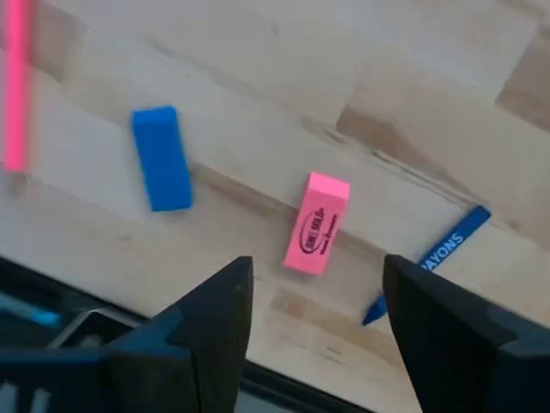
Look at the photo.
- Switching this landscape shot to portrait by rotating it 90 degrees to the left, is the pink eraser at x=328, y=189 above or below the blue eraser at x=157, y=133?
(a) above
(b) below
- (a) above
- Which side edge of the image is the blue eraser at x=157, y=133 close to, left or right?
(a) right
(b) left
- (b) left
